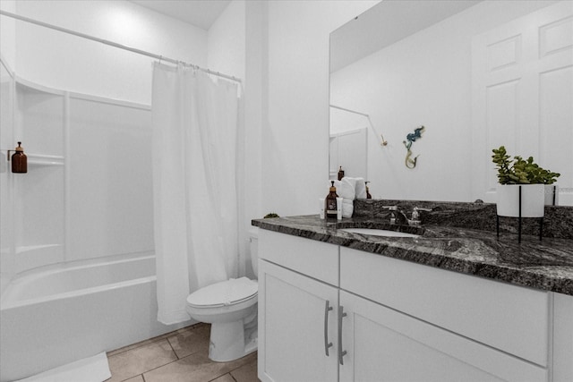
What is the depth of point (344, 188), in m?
1.545
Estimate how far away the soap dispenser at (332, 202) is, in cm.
149.2
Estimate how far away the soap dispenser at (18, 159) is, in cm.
182.7
